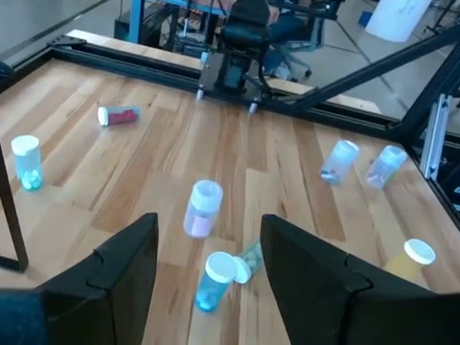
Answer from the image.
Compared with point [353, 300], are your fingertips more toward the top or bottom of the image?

Top.

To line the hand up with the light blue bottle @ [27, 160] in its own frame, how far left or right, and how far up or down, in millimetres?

Left by 183 millimeters, down by 43 millimeters.

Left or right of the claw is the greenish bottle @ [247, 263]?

Right.

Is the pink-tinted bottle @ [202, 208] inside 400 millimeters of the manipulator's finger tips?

Yes.

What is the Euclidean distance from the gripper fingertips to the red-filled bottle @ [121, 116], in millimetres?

413 millimeters.

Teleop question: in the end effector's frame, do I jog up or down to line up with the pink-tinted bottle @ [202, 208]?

Down.

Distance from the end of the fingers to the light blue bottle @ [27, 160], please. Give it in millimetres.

290 millimeters.

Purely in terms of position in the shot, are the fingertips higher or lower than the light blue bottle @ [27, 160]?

Lower.

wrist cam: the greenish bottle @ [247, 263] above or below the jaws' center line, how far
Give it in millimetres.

Down by 139 millimeters.

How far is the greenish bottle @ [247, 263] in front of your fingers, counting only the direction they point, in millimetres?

174 millimeters.

